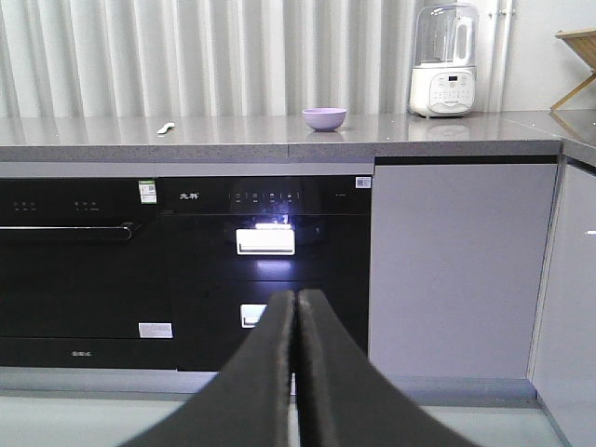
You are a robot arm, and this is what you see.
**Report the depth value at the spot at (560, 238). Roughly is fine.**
approximately 118 centimetres

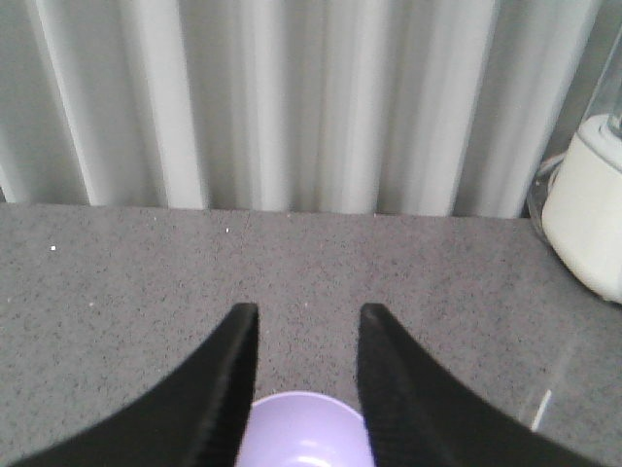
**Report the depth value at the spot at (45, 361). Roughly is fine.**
approximately 50 centimetres

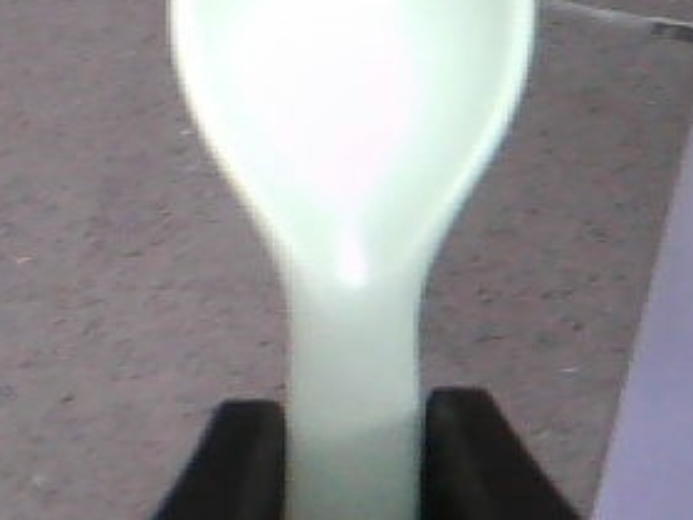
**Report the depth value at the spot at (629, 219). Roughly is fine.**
approximately 58 centimetres

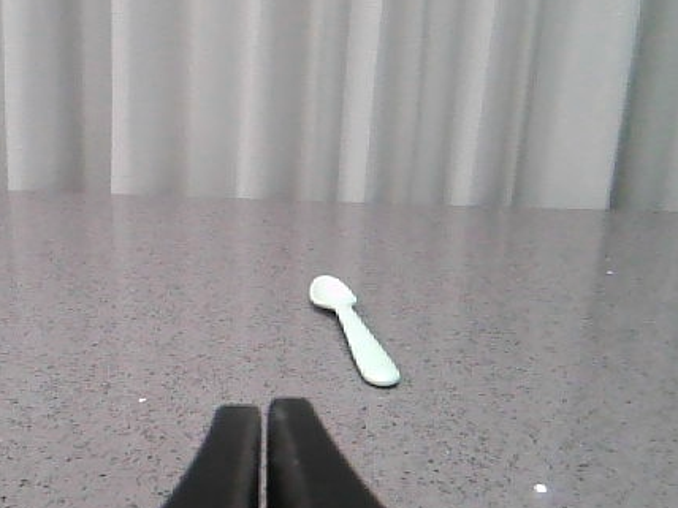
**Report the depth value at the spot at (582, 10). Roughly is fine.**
approximately 89 centimetres

